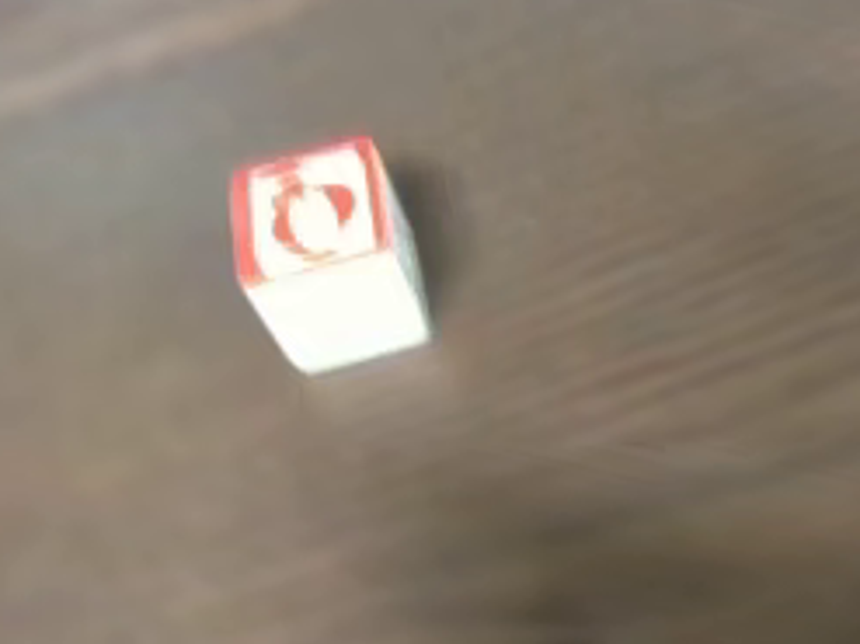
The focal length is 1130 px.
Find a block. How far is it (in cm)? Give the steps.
Position in the image: (322, 231)
Opposite edges: (298, 156), (353, 365)
Size in pixels = √((353 - 298)² + (365 - 156)²) = 216 px
Physical size ≈ 4.4 cm
Distance from the camera = focal length × physical size / size in pixels = 1130 × 4.4 / 216 = 23.0 cm
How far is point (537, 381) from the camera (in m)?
0.22
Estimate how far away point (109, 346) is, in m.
0.26
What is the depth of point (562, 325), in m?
0.23
